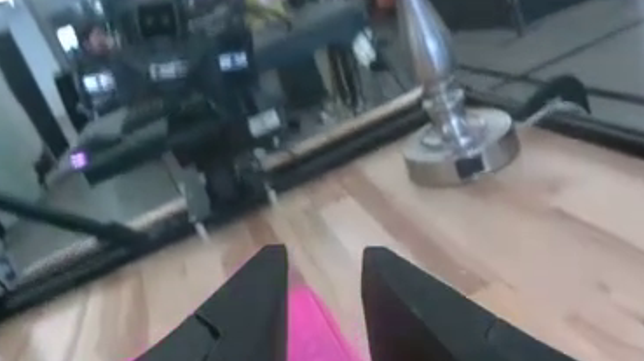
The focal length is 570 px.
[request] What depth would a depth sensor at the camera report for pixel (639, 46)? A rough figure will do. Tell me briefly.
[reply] About 3.1 meters.
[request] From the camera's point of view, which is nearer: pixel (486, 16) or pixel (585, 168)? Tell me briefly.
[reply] pixel (585, 168)
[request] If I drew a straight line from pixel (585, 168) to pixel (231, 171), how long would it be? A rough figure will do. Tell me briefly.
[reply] roughly 0.4 meters
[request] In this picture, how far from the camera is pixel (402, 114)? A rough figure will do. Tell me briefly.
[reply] It's roughly 0.8 meters from the lens.
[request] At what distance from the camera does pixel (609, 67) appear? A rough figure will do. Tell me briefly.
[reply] Roughly 3.0 meters.
